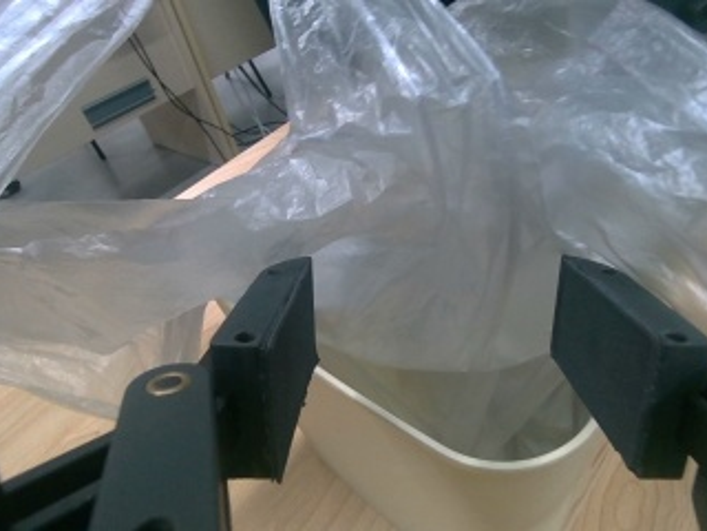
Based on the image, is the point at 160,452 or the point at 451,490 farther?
the point at 451,490

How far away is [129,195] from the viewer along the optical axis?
1.778 metres

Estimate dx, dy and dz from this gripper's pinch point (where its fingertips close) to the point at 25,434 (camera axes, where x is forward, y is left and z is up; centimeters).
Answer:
(20.7, 22.7, -10.1)

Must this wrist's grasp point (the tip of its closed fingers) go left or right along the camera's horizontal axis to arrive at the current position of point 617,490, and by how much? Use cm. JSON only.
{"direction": "right", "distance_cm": 10.9}

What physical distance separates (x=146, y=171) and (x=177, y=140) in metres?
0.168

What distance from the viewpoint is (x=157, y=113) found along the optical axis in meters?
1.865

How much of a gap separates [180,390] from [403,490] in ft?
0.469

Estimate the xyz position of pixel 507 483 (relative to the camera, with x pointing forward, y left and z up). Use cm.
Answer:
(12.0, -3.9, -5.6)

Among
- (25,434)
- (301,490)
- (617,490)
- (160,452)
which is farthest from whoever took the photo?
(25,434)

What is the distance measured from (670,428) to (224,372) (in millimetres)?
66

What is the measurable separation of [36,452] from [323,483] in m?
0.187

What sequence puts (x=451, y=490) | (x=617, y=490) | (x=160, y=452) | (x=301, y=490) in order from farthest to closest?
(x=301, y=490) → (x=617, y=490) → (x=451, y=490) → (x=160, y=452)

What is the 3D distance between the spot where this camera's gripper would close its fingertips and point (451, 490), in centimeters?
7.6

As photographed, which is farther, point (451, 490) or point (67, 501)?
point (451, 490)

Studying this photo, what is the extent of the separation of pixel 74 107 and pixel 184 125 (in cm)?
47.1

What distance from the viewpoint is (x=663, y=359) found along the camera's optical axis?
0.065 metres

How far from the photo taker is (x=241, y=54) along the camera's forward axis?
164.3 cm

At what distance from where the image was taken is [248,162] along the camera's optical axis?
53.9 cm

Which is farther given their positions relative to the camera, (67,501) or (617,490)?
(617,490)

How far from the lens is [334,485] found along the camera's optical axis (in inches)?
9.94

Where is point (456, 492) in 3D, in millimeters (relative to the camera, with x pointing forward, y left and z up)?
(149, -33, -72)

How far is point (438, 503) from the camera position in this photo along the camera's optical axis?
167mm

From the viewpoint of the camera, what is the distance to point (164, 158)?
1949 millimetres

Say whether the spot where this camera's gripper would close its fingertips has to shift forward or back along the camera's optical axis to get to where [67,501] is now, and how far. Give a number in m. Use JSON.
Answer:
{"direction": "back", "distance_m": 0.048}

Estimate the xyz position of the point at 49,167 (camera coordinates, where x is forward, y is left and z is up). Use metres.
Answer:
(2.058, 1.252, 0.407)

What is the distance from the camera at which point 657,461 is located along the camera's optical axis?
0.232 ft

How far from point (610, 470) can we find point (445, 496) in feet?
0.394
